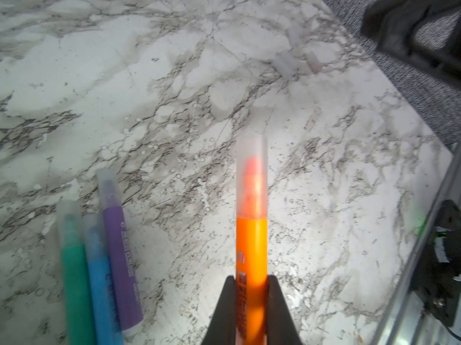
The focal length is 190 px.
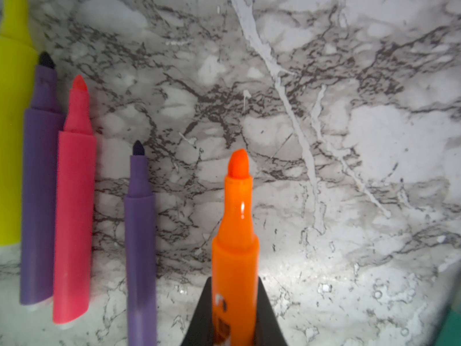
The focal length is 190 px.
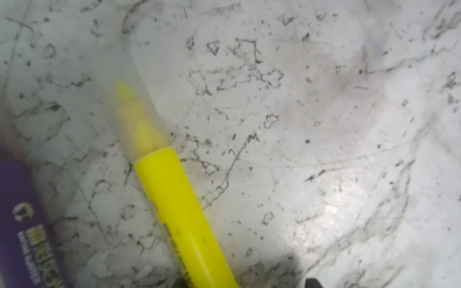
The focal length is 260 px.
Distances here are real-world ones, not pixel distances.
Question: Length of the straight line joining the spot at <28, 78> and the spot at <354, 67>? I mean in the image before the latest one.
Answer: 163 mm

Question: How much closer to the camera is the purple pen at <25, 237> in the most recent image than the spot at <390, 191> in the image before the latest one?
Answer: 22 mm

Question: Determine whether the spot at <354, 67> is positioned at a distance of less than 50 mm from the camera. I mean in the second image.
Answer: no

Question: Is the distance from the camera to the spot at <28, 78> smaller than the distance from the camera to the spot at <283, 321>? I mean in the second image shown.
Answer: yes

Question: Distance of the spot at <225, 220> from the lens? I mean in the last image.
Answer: 100 mm

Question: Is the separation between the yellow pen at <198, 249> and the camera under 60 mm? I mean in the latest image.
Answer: no

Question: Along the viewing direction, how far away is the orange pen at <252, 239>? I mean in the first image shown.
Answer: 84 mm

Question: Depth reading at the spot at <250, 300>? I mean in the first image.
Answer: 82 mm

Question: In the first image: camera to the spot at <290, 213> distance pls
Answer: 235 mm

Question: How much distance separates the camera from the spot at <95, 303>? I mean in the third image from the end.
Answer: 157 mm

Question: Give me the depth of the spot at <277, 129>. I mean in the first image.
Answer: 277 mm

